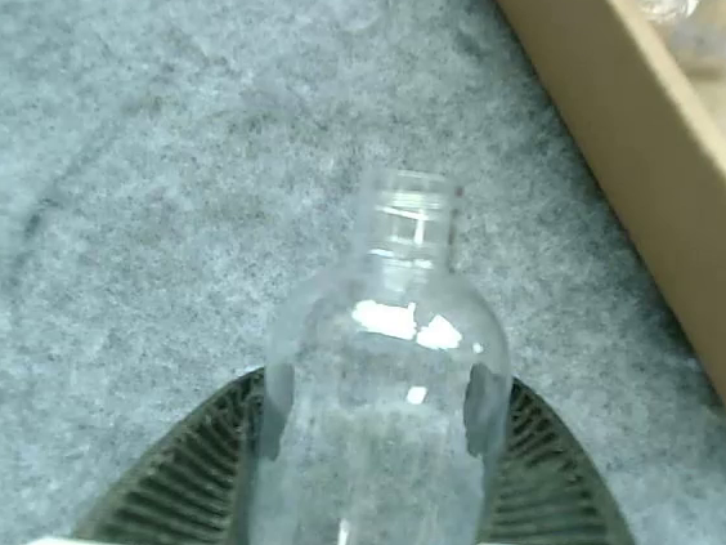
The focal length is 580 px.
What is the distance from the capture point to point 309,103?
161mm

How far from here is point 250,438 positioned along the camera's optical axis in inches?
3.91

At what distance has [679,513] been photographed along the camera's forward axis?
0.135 m

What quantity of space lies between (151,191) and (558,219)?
4.23 inches

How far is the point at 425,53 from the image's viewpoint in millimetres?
166

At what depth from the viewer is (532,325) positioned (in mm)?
146

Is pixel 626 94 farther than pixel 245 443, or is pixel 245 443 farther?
pixel 626 94

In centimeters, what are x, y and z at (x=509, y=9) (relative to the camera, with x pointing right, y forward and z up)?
(4.1, 16.2, 7.3)

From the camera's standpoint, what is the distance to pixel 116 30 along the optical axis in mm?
166

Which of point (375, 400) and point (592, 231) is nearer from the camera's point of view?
point (375, 400)

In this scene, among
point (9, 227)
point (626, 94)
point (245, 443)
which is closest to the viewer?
point (245, 443)

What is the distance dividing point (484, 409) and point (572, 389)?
4.7cm

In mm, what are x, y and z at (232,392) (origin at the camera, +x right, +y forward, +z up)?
(-25, 109, -22)

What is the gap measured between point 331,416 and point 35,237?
0.313ft

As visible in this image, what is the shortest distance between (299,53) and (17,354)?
0.108 metres

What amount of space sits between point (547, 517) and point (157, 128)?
0.439 ft

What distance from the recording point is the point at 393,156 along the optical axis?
0.157 metres

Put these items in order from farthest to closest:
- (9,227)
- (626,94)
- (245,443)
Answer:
1. (9,227)
2. (626,94)
3. (245,443)

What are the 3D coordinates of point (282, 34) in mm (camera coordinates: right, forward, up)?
(-23, 167, 68)

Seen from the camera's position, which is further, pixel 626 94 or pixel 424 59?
pixel 424 59

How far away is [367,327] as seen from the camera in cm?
11.2

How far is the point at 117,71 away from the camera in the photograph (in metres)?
0.162

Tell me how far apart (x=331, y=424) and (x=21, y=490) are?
3.15 inches
